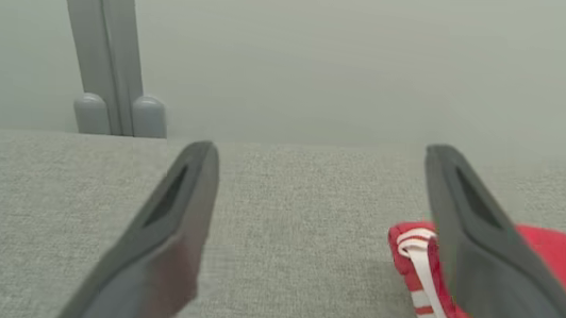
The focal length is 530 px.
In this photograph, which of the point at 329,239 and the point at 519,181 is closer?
the point at 329,239

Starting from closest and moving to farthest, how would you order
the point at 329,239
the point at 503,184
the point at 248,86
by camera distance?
1. the point at 329,239
2. the point at 503,184
3. the point at 248,86

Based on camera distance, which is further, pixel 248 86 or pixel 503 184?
pixel 248 86

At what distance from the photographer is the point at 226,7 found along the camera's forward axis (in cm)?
60.8

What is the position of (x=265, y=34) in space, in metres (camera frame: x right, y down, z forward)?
(-0.019, -0.150, 0.628)

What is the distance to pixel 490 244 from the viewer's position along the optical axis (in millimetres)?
80

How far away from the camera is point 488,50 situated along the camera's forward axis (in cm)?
63.7

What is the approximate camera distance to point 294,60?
64.7 cm

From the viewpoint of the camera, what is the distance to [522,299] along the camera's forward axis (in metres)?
0.072

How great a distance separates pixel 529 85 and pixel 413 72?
0.155 meters

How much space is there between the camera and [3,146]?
1.235ft

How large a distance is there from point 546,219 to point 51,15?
560mm

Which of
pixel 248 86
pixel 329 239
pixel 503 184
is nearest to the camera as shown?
pixel 329 239

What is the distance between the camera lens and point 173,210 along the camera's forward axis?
0.295 feet

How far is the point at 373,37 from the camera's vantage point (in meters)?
0.628

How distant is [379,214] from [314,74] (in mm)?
356

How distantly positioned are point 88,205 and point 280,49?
37.2cm

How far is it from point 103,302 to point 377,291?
22.7cm

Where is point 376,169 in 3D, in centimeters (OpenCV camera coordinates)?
(6.8, 0.8, 37.7)

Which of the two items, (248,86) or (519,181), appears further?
(248,86)

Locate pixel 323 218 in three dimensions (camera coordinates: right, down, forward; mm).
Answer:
(26, 36, 326)

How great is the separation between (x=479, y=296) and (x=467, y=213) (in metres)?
0.013

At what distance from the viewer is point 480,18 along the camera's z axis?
2.005 feet
